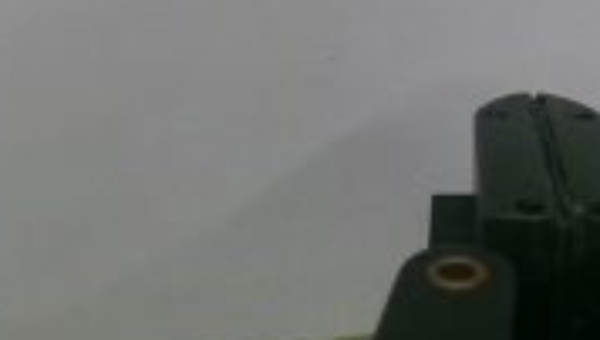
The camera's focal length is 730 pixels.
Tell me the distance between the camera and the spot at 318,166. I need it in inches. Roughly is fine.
5 in
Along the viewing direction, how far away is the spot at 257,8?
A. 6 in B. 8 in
A
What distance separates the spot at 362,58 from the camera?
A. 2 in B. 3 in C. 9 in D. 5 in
D
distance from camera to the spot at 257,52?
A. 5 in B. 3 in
A
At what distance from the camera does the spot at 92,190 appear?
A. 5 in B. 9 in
A
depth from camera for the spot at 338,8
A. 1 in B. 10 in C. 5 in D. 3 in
C
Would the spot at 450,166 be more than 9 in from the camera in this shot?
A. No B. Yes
A
